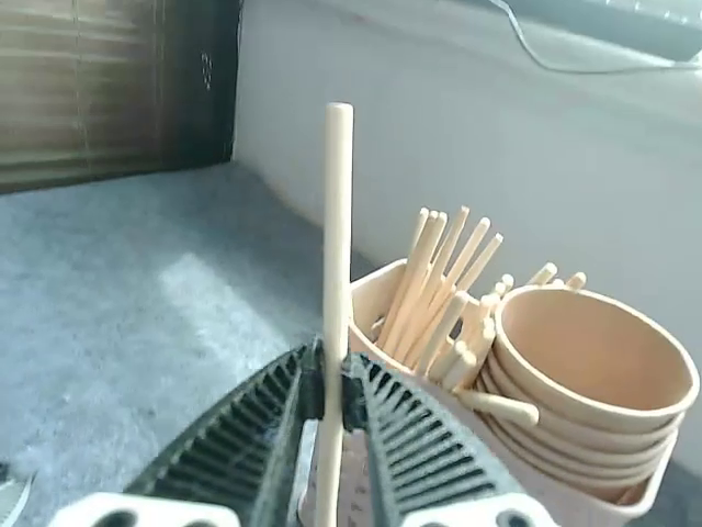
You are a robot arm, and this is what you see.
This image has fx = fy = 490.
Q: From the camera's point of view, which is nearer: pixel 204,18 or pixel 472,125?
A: pixel 472,125
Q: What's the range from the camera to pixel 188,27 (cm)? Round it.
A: ~62 cm
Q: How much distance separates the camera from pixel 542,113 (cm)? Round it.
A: ~41 cm
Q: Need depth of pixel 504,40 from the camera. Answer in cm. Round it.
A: ~39 cm
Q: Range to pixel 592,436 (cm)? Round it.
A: ~16 cm
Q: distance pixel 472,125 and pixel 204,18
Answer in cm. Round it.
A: ~39 cm
